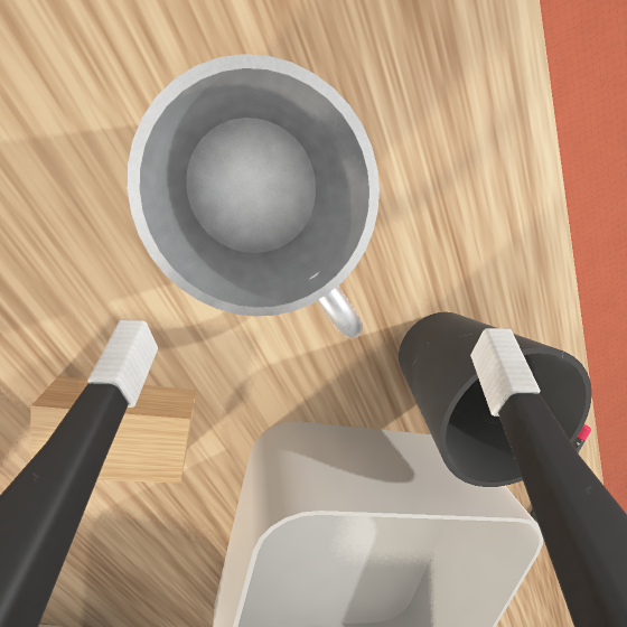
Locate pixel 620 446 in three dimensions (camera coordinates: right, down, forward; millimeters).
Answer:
(1367, 590, 1631)

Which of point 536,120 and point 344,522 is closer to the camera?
point 536,120

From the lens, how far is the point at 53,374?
0.666ft

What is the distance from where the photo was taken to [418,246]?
0.215 m

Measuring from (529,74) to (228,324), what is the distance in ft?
0.686

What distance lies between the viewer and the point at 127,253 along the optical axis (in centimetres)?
18.8

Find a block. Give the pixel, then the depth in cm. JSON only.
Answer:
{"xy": [139, 434], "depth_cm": 19.3}

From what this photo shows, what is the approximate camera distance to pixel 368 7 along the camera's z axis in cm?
16.9

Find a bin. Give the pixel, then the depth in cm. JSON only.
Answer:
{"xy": [368, 551], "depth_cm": 29.6}

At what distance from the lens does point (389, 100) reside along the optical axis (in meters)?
0.185

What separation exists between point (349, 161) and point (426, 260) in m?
0.115

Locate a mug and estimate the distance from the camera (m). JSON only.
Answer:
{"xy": [255, 188], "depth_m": 0.184}

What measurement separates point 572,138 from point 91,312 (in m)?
1.372

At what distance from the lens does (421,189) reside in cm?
20.4

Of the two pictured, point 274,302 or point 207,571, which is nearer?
point 274,302

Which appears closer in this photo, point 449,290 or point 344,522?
point 449,290

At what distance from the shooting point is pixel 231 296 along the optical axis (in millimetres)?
120

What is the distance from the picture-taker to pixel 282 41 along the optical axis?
16.8 centimetres

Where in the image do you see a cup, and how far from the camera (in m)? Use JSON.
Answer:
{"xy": [471, 422], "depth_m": 0.219}

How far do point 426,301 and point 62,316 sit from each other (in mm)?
206

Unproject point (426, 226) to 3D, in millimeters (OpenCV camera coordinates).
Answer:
(65, -50, 212)
